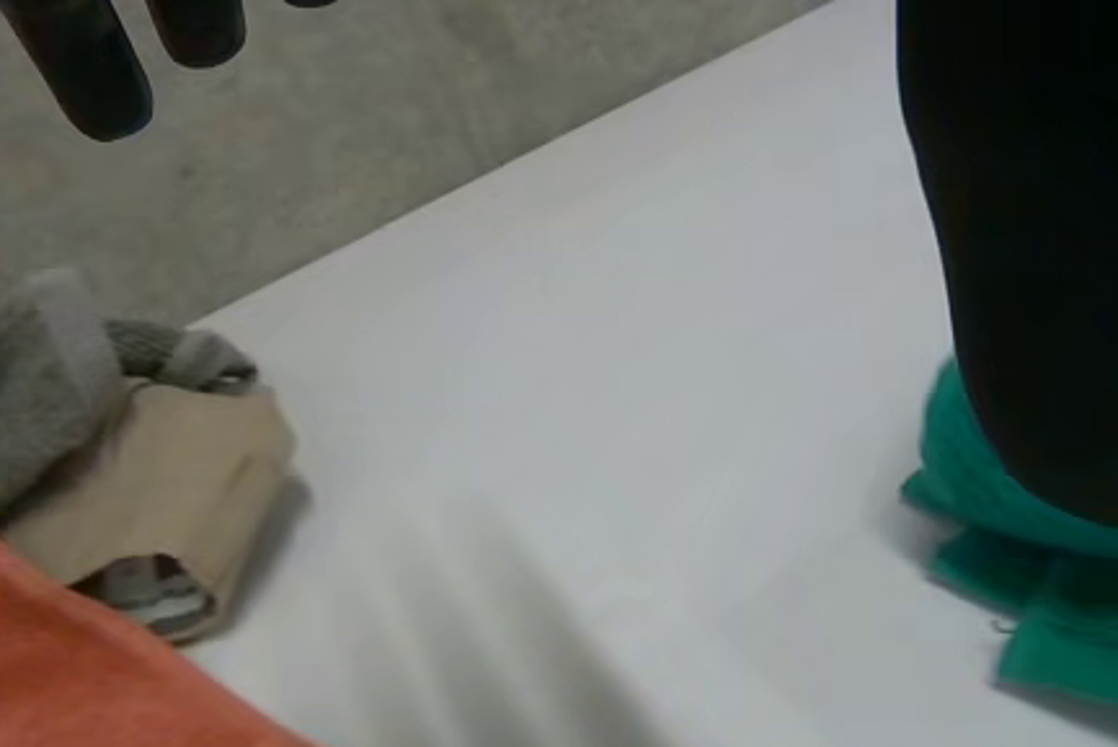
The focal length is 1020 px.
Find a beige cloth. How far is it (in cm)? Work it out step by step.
Position in the image: (151, 518)
Edge pixels: (99, 596), (204, 394)
Apparent size = √((204 - 99)² + (596 - 394)²) = 228 px
Real size ≈ 8.6 cm
Depth = focal length · real size / apparent size = 1020 · 8.6 / 228 = 38.5 cm
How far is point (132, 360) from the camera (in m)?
0.414
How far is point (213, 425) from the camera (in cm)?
39.8
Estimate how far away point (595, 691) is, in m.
0.280
